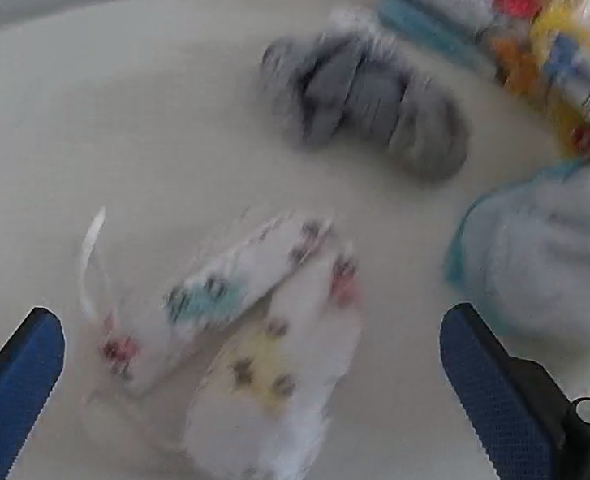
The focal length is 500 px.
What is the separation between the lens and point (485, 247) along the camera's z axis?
0.15 m

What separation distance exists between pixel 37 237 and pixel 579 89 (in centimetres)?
18.6

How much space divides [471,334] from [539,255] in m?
0.04

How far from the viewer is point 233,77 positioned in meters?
0.19

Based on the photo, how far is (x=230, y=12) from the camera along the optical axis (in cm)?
20.4

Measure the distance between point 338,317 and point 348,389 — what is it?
0.02 metres

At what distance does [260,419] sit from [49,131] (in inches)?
4.91

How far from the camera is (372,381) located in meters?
0.14

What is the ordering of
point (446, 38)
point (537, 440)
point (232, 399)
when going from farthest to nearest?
point (446, 38) > point (232, 399) > point (537, 440)

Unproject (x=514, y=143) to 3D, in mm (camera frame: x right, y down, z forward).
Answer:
(94, -38, 194)

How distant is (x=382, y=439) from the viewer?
0.14 metres

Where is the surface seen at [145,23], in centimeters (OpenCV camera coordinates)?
(-6.4, -9.4, 19.5)

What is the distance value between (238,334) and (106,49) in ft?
0.43

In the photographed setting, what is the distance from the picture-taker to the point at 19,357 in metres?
0.09

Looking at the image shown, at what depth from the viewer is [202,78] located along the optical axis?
7.27 inches

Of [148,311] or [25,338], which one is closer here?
[25,338]

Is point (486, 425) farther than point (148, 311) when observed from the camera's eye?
No

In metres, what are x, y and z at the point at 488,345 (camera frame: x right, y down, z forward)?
(0.040, 0.023, 0.097)

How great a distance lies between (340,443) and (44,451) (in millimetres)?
83

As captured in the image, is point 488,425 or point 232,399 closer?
point 488,425

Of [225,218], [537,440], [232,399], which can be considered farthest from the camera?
[225,218]

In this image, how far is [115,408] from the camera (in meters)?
0.13

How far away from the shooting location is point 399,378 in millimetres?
145
